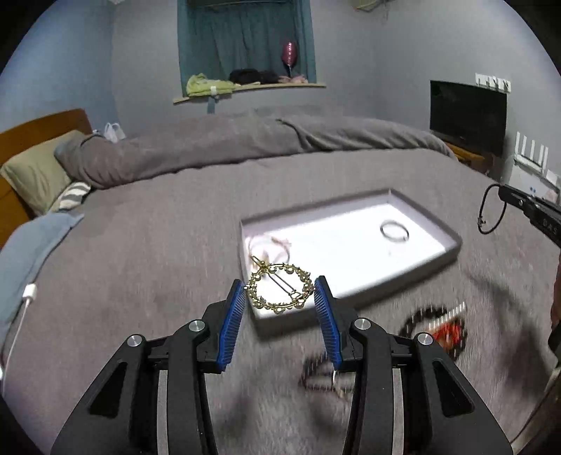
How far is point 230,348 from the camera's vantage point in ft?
0.250

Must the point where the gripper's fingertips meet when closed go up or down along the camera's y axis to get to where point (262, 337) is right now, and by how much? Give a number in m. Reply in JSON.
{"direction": "down", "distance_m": 0.073}

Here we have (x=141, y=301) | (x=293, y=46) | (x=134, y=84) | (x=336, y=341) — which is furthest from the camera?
(x=293, y=46)

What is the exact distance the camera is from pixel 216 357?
6.4 centimetres

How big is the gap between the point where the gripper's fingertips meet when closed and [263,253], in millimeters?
183

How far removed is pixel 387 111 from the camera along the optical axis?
1938 mm

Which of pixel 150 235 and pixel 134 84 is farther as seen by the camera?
pixel 134 84

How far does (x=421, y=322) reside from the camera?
18.0 centimetres

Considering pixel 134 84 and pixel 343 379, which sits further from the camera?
pixel 134 84

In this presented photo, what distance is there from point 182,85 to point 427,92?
2.291 metres

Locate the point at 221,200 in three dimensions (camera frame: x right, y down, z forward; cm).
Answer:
(-13.6, -7.2, 47.9)

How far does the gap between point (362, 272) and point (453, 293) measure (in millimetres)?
129

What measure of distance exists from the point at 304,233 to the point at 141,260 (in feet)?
0.929

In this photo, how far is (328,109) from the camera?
1230 millimetres

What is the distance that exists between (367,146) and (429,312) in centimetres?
71.8

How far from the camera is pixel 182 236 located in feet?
1.205

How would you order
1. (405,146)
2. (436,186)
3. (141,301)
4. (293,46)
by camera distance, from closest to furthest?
(141,301) < (436,186) < (405,146) < (293,46)

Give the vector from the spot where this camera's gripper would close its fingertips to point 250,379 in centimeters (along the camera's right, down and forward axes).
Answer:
(-2.7, 9.8, 2.9)

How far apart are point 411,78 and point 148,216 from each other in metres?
2.246

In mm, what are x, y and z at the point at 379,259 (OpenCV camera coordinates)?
(136, 38, 273)

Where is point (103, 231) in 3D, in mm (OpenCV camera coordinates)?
(-447, 0, 412)

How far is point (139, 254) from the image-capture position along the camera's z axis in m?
0.328

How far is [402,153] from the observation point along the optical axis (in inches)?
27.38

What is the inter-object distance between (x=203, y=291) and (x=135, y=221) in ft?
1.048

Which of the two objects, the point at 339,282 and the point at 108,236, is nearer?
the point at 339,282

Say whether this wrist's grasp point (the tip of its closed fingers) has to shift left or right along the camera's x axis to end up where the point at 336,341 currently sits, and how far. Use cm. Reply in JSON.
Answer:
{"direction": "right", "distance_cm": 2.1}

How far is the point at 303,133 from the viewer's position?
70.8 centimetres
